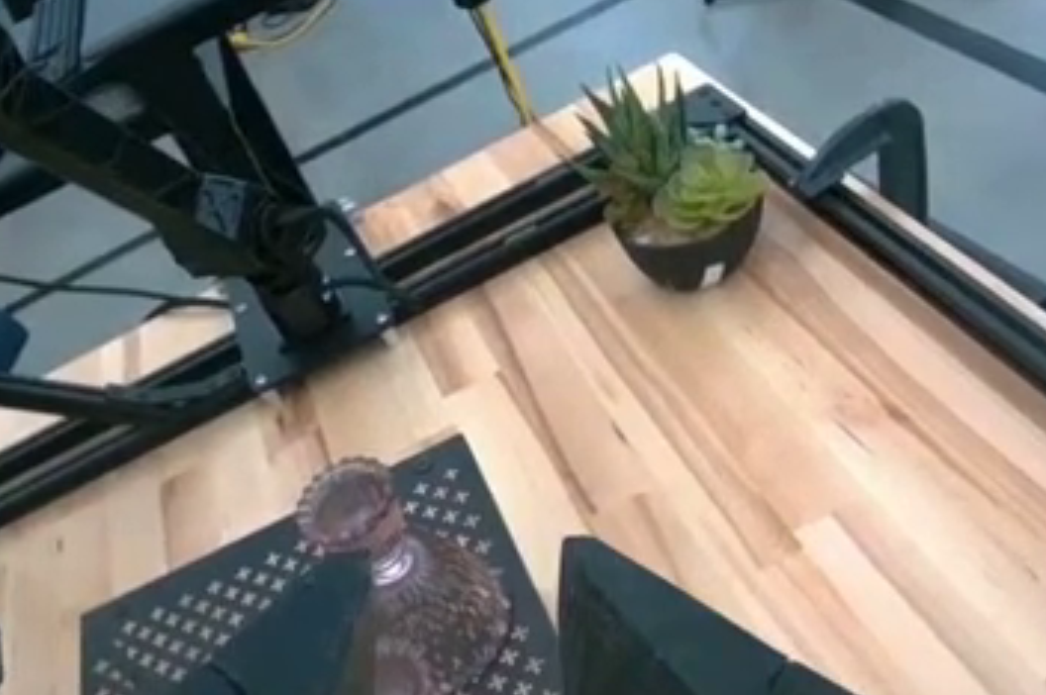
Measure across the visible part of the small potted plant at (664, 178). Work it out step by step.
Actual span ≈ 8.5 cm
Edge pixels: (613, 229), (706, 137)
Apparent span = √((706 − 613)² + (229 − 137)²) = 131 px
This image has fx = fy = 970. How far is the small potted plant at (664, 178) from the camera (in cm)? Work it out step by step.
Distance from the camera = focal length × actual span ÷ apparent span = 970 × 8.5 ÷ 131 = 62.9 cm
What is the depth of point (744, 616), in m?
0.505
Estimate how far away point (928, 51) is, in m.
2.142
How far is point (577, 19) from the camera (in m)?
2.896
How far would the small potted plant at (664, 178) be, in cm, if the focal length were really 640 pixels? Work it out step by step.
Distance from the camera = focal length × actual span ÷ apparent span = 640 × 8.5 ÷ 131 = 41.5 cm
